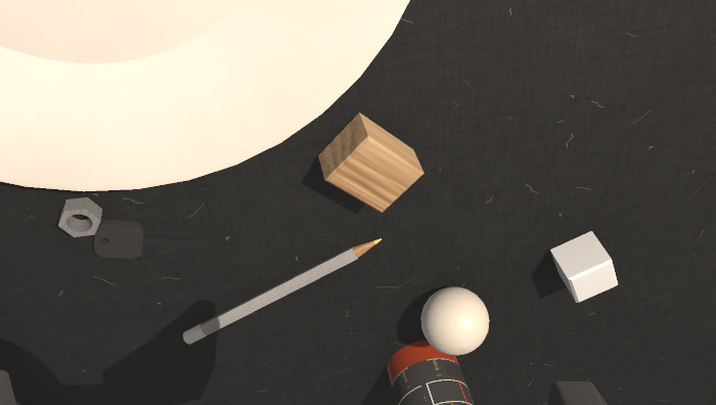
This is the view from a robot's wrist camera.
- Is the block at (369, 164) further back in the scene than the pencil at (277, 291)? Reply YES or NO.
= NO.
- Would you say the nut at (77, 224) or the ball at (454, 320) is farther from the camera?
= ball
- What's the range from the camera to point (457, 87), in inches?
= 11.4
